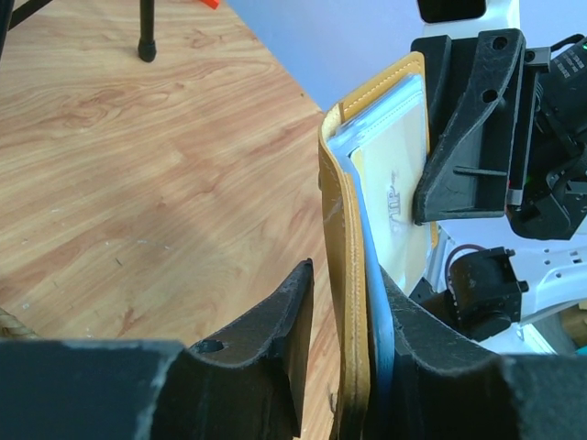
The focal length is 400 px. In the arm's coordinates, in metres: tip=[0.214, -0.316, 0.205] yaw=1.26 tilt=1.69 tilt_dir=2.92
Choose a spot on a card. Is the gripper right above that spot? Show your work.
Card: pixel (397, 179)
Spot straight below the gripper: (142, 422)
Offset right in the image: about 0.002 m
Offset up in the image: about 0.025 m
Image right, in the arm's axes = (cos(yaw), sin(yaw)) = (cos(1.26), sin(1.26)) = (0.306, 0.952)
Image up, in the arm's axes = (-sin(yaw), cos(yaw)) = (-0.952, 0.306)
Move = offset right * image right + offset up * image up = 0.002 * (0.306, 0.952) + 0.025 * (-0.952, 0.306) = (-0.023, 0.010) m
Target = tip + move = (0.214, -0.316) + (-0.023, 0.010) = (0.191, -0.306) m
Length of the move = sqrt((-0.023)^2 + 0.010^2) = 0.025 m
Lined up (within 0.02 m)? 0.025 >= 0.02, so no
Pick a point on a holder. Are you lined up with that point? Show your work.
Holder: pixel (344, 238)
Spot straight below the gripper: (142, 422)
Offset right in the image: about -0.027 m, ignoring height (the point only appears right of the landing spot because of the viewpoint)
Offset up in the image: about -0.027 m, ignoring height (the point only appears above the landing spot because of the viewpoint)
Image right, in the arm's axes = (cos(yaw), sin(yaw)) = (cos(1.26), sin(1.26)) = (0.306, 0.952)
Image up, in the arm's axes = (-sin(yaw), cos(yaw)) = (-0.952, 0.306)
Move = offset right * image right + offset up * image up = -0.027 * (0.306, 0.952) + (-0.027) * (-0.952, 0.306) = (0.017, -0.034) m
Target = tip + move = (0.214, -0.316) + (0.017, -0.034) = (0.231, -0.350) m
Length of the move = sqrt(0.017^2 + (-0.034)^2) = 0.038 m
Lined up (within 0.02 m)? 0.038 >= 0.02, so no
